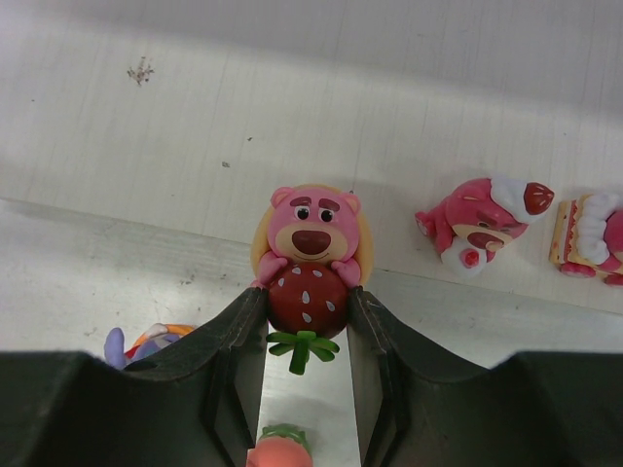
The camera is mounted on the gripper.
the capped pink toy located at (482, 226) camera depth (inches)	6.7
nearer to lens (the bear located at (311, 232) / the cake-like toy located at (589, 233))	bear
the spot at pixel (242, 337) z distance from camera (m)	0.094
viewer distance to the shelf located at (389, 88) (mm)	227
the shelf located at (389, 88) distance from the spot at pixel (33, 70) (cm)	21.4
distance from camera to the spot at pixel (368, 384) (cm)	9.6
